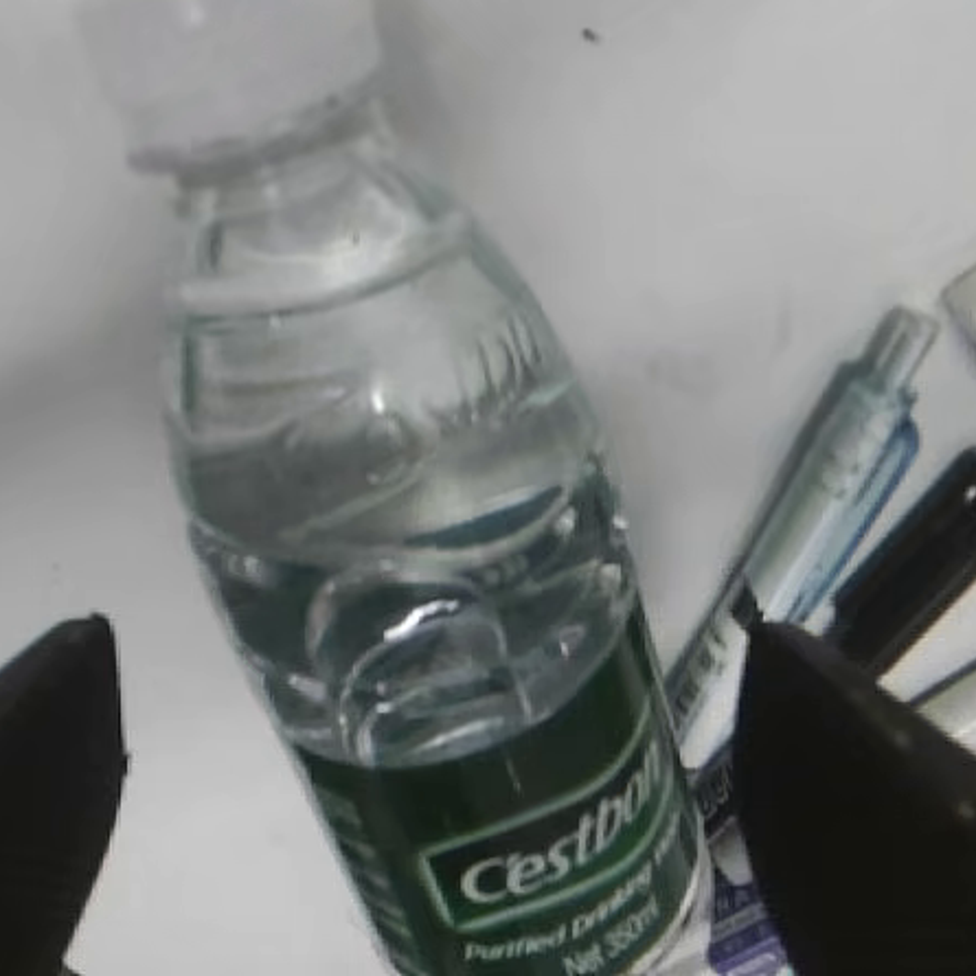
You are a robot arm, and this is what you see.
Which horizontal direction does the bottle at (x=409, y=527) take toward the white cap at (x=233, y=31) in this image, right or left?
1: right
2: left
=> 2
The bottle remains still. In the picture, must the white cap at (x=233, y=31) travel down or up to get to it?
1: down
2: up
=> 1
